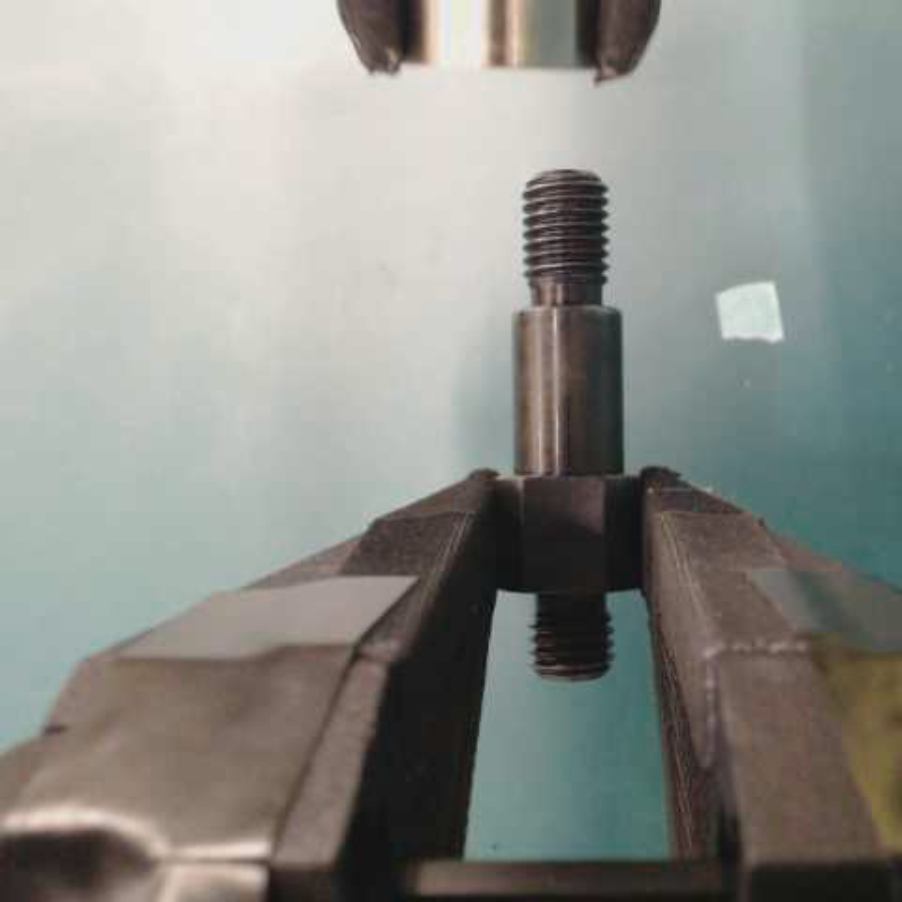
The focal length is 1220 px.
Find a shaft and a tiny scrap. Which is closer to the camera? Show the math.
Shaft: at (566, 395), depth ≈ 15.3 cm
Tiny scrap: at (750, 311), depth ≈ 25.3 cm
Depths: 15.3 < 25.3
Answer: shaft
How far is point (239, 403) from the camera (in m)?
0.262
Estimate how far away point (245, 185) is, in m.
0.283
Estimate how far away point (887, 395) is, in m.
0.242
